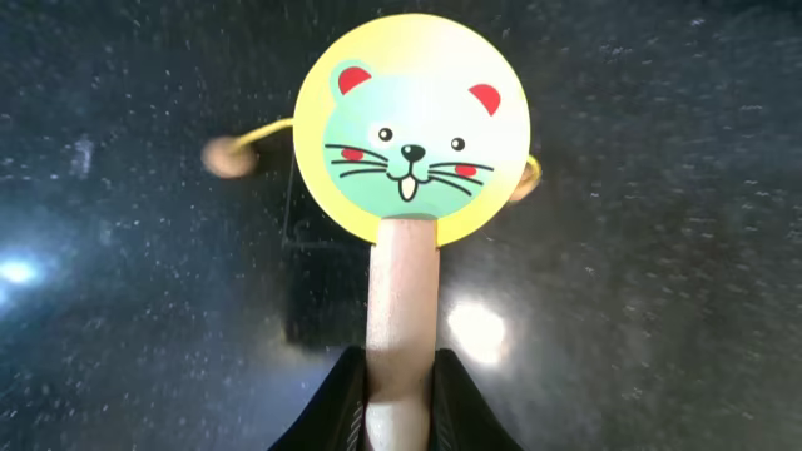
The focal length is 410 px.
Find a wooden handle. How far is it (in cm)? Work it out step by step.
Position in the image: (405, 254)
Opposite edges: (367, 333), (435, 337)
Size in the image = √((435 − 367)² + (337 − 333)²) = 68 px
Actual size ≈ 1.4 cm
Depth = focal length × actual size / size in the image = 410 × 1.4 / 68 = 8.4 cm
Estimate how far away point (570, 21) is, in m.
0.127
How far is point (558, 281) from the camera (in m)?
0.137
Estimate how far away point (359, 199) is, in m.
0.086
